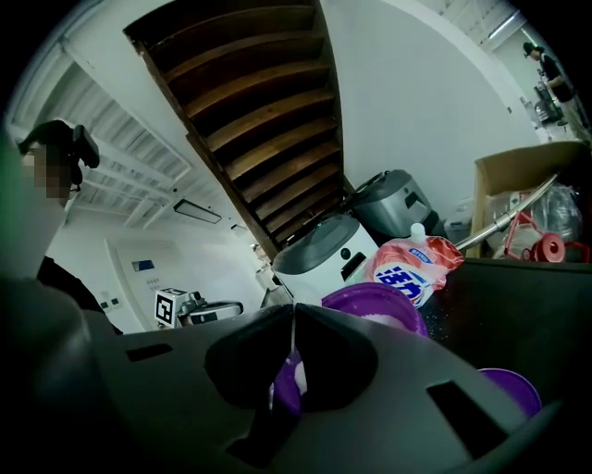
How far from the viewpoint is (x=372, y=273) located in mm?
265

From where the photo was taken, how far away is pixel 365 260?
0.62m

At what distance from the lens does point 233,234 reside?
4397 millimetres

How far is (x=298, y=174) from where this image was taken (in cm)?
139.4

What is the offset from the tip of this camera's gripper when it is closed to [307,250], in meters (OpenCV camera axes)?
(0.067, 0.010, 0.492)

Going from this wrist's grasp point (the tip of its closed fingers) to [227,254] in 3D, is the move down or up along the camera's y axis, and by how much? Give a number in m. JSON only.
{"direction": "down", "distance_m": 0.427}

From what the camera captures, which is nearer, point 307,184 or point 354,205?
point 354,205

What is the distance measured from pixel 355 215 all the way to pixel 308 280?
0.74 meters

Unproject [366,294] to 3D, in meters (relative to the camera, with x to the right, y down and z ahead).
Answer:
(0.104, 0.084, 0.176)

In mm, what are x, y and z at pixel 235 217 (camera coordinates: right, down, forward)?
(-1703, -549, 3890)

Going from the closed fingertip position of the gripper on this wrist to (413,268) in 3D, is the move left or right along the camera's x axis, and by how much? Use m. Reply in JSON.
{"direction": "right", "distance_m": 0.223}

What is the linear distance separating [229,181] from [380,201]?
1.14 m

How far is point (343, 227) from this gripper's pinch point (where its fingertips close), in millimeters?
598

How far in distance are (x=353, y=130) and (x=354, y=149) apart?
203 mm

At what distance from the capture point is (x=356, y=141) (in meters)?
1.16

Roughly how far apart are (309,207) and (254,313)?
177.3 cm

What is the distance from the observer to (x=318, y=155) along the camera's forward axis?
4.411 ft

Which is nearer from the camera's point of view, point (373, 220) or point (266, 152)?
point (373, 220)

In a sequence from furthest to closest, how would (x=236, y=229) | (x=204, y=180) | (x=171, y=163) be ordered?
(x=236, y=229) > (x=204, y=180) > (x=171, y=163)

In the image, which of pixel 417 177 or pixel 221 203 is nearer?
pixel 417 177

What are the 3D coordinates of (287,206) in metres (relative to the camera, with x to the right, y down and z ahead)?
(-0.081, -0.364, 1.730)

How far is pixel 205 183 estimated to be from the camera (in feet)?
6.34

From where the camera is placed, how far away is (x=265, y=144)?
106.0 cm

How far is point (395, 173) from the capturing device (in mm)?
803

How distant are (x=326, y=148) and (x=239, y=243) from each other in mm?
4184

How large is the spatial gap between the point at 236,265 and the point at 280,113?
353.5cm

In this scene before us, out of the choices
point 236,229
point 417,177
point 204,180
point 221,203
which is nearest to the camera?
point 417,177
